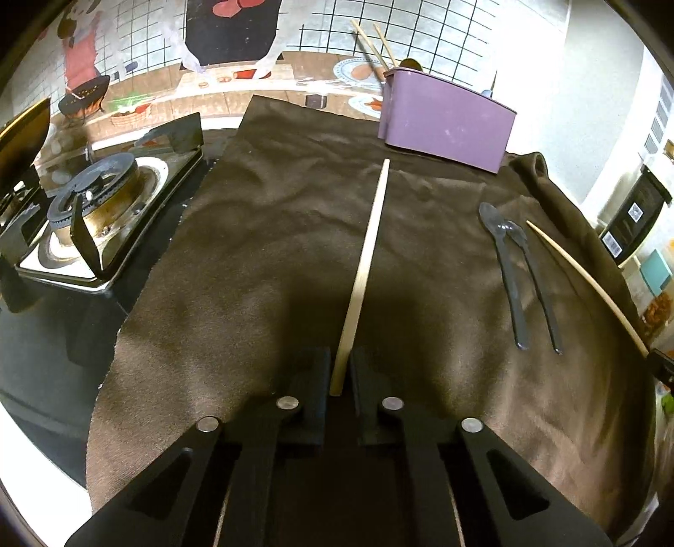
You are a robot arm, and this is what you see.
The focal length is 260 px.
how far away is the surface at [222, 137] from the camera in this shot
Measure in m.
0.273
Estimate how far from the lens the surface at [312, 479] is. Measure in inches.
3.5
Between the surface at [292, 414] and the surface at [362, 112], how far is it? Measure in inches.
16.3
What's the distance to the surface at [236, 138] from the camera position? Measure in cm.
23.6
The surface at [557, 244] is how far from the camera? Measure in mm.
227
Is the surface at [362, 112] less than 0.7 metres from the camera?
yes
